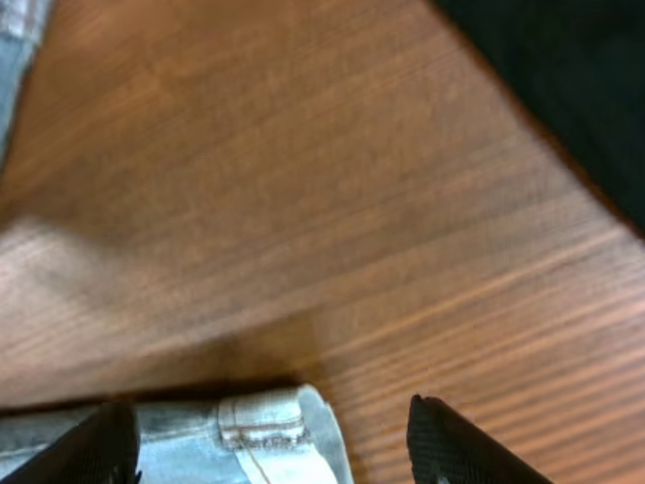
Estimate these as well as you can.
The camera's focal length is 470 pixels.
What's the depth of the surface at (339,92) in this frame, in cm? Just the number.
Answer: 17.3
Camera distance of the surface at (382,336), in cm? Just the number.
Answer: 19.8
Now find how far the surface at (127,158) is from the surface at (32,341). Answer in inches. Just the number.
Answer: 3.8
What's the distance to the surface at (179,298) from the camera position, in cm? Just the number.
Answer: 19.5
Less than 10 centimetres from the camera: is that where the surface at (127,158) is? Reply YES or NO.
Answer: NO
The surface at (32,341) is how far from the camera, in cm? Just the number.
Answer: 20.1
